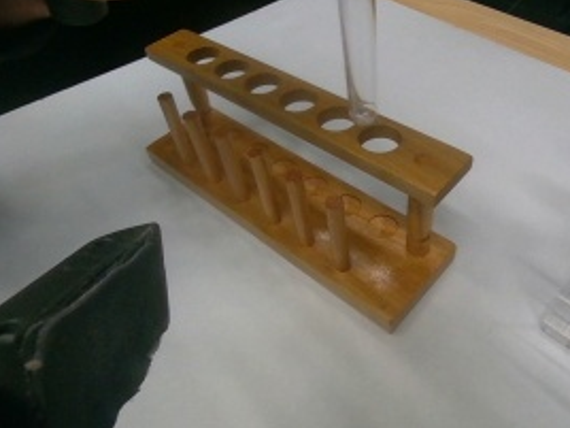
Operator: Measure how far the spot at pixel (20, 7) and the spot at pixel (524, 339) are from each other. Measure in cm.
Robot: Roughly 29.2 centimeters.
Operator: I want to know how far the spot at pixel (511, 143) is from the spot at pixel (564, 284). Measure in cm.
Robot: Roughly 13.1 centimeters.
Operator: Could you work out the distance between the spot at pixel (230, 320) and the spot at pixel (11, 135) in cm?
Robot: Roughly 30.1 centimeters.
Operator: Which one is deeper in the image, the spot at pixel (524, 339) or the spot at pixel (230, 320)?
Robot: The spot at pixel (230, 320).
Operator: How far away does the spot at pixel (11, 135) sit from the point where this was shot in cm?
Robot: Roughly 44.6 centimeters.
